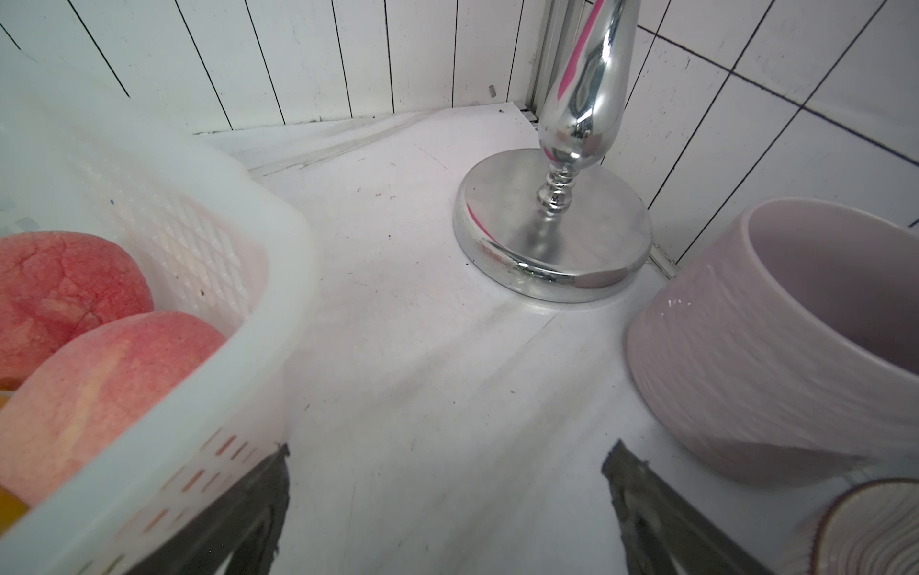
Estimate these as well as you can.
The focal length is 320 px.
The left/right gap between the gripper fingers and the mug near x=775, y=348 measures 11.6cm to the right.
The left/right gap between the gripper fingers and the metal stand near x=552, y=245 measures 7.3cm to the right.
From the lens, the metal stand near x=552, y=245 is about 22.4cm away.
The range from the camera to the mug near x=775, y=348 is 11.3cm.
The vertical component of the metal stand near x=552, y=245's offset from the gripper axis, in the wrist image, is 1.2cm up.
Judging by the wrist camera, the tool tip reaches alignment with the mug near x=775, y=348 by moving up.
